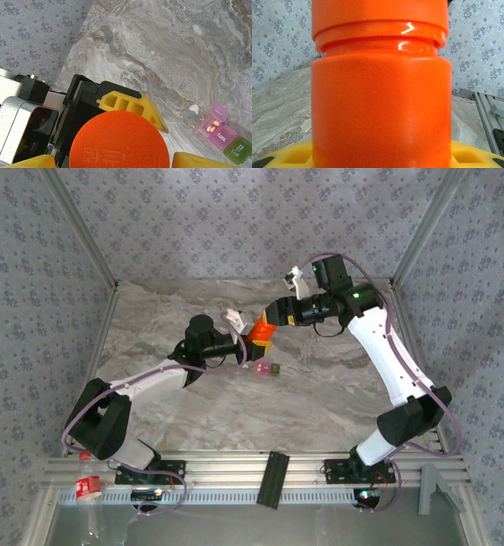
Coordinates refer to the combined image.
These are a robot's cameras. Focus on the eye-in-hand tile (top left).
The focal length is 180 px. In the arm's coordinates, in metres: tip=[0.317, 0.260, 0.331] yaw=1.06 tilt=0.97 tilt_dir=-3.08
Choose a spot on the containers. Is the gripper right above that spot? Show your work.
Containers: pixel (225, 137)
Where the gripper would land: (113, 161)
Offset right in the picture ≈ 0.016 m
Offset up in the picture ≈ 0.026 m
Picture right, in the arm's axes = (cos(yaw), sin(yaw)) = (cos(1.06), sin(1.06)) = (0.489, 0.872)
Picture up, in the arm's axes = (-sin(yaw), cos(yaw)) = (-0.872, 0.489)
Move = offset right × picture right + offset up × picture up = 0.016 × (0.489, 0.872) + 0.026 × (-0.872, 0.489) = (-0.015, 0.027) m
New position = tip + move = (0.317, 0.260) + (-0.015, 0.027) = (0.302, 0.287) m
Distance to move = √((-0.015)² + 0.027²) = 0.031 m
Lined up (within 0.02 m)? 0.031 ≥ 0.02, so no
